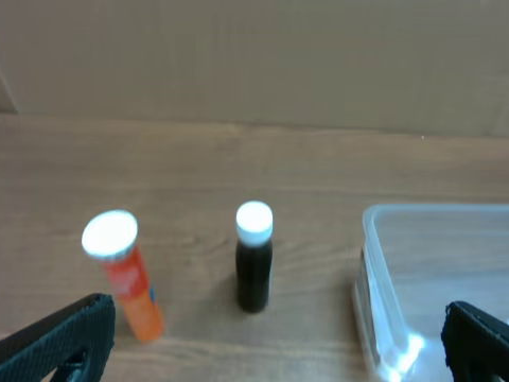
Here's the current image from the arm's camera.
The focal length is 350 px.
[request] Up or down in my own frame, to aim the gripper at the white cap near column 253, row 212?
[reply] down
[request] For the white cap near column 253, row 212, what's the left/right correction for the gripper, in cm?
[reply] left by 2.0cm
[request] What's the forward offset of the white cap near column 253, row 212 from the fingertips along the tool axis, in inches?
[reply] 6.7in
